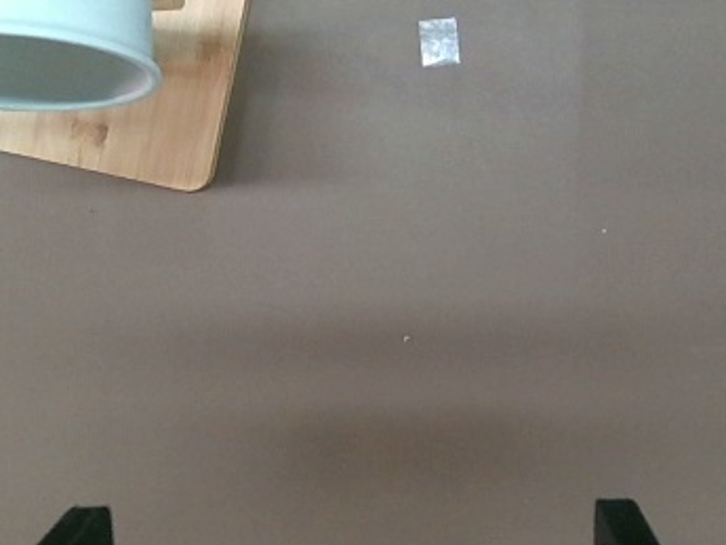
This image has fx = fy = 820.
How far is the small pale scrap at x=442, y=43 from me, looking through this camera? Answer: About 51.3 cm
